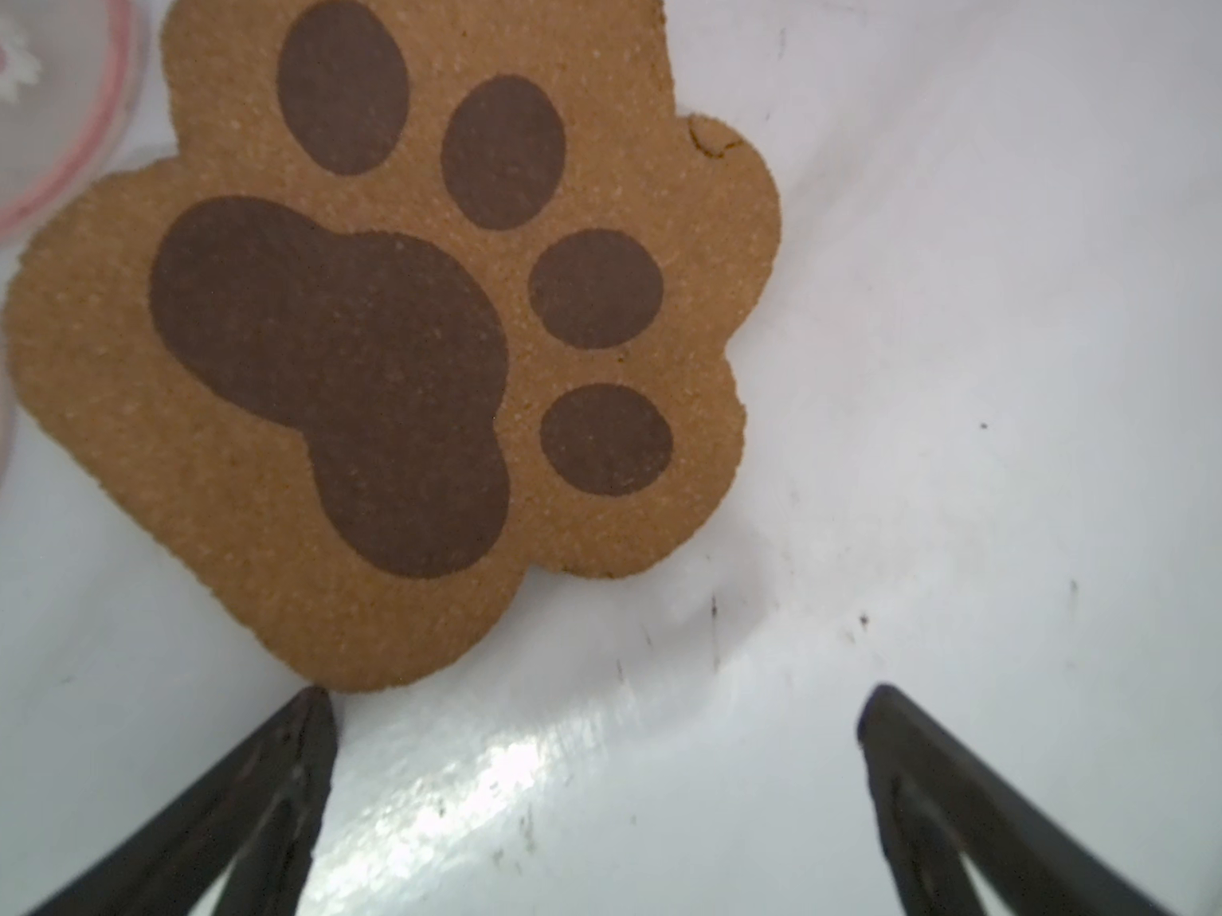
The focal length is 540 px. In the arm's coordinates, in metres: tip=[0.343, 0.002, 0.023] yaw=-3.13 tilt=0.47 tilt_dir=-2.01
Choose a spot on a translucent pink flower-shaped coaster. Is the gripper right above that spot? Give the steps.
Translucent pink flower-shaped coaster: at (15, 84)
Where the gripper would land: (572, 674)
Gap right in the image ≈ -0.086 m
Gap up in the image ≈ 0.097 m
Image right, in the arm's axes = (cos(yaw), sin(yaw)) = (cos(-3.13), sin(-3.13)) = (-1.000, -0.012)
Image up, in the arm's axes = (-sin(yaw), cos(yaw)) = (0.012, -1.000)
Move = gap right × image right + gap up × image up = -0.086 × (-1.000, -0.012) + 0.097 × (0.012, -1.000) = (0.087, -0.096) m
New position = tip + move = (0.343, 0.002) + (0.087, -0.096) = (0.430, -0.094) m
Distance to move = √(0.087² + (-0.096)²) = 0.130 m
Lined up (within 0.02 m)? 0.130 ≥ 0.02, so no
